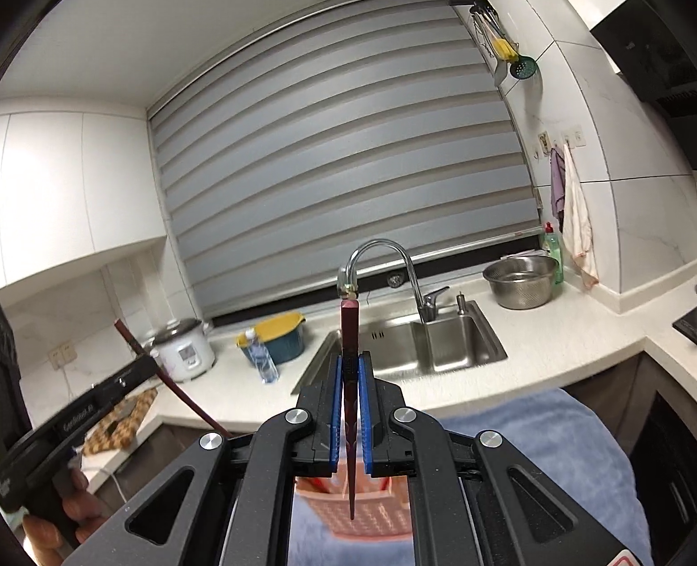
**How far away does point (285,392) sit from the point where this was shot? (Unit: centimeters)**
73.6 centimeters.

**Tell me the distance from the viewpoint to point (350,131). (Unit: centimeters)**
Estimated at 98.2 centimeters.

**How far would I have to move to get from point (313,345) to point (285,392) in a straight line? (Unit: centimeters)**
roughly 29.0 centimeters

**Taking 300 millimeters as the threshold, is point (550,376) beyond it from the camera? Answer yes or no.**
yes

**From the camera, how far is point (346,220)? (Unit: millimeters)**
About 1080 millimeters.

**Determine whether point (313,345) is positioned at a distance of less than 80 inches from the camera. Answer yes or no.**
yes

